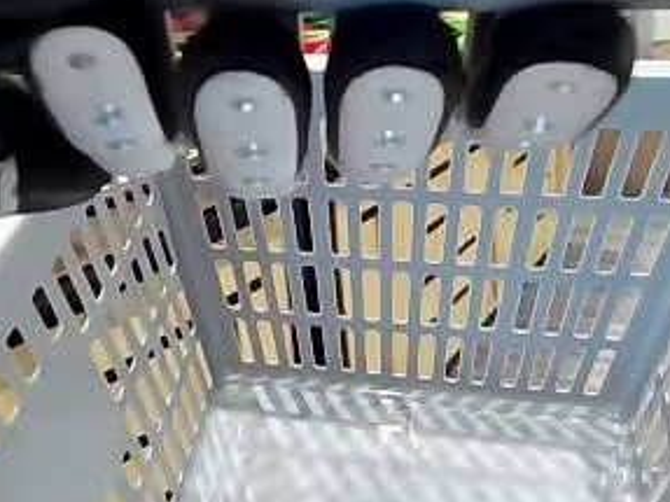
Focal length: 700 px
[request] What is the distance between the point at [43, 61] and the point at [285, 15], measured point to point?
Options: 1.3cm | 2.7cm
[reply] 2.7cm
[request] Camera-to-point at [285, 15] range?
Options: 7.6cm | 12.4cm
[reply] 7.6cm
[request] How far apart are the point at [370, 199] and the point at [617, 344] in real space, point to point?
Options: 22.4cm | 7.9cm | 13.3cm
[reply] 13.3cm
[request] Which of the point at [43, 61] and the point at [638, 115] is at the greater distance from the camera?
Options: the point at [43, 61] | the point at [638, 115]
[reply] the point at [638, 115]
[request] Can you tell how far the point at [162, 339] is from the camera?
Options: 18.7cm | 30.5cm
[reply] 30.5cm
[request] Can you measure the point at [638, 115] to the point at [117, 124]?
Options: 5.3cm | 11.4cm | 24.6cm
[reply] 24.6cm
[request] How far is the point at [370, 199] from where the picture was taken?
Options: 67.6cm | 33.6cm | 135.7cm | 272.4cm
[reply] 33.6cm
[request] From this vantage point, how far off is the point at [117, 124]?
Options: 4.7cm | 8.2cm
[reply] 8.2cm
